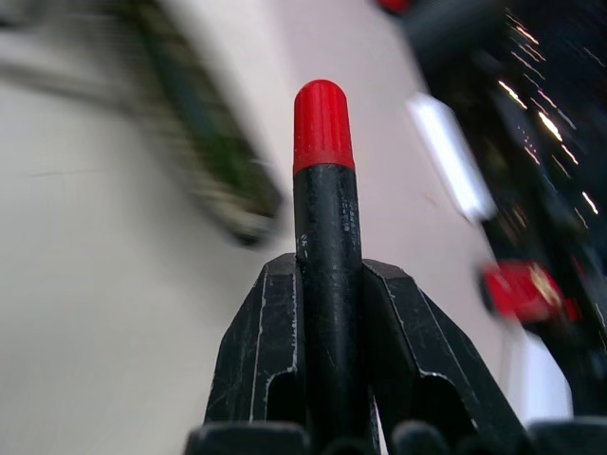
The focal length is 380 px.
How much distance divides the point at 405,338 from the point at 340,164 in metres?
0.052

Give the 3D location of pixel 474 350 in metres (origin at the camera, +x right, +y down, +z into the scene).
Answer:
(0.030, 0.021, 0.063)

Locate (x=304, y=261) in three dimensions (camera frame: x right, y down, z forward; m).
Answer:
(0.002, 0.008, 0.088)

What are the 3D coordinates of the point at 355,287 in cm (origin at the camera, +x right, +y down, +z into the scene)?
(1.3, 1.3, 8.3)

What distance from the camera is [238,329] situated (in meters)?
0.066

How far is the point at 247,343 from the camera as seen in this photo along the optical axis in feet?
0.204

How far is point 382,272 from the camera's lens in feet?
0.267

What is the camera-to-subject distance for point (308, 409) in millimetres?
72

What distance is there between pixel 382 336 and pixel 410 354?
1.0 cm

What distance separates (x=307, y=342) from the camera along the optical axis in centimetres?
7.7

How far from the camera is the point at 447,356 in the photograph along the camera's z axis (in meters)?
0.060

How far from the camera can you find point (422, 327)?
6.5 centimetres

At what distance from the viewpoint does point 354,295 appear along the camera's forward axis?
0.270 ft

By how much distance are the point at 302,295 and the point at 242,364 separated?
0.021 metres

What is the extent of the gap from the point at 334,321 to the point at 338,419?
1.8 cm

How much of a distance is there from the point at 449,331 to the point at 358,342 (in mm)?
20

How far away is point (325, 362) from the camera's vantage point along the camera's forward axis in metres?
0.074

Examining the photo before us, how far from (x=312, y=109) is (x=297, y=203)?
30 mm
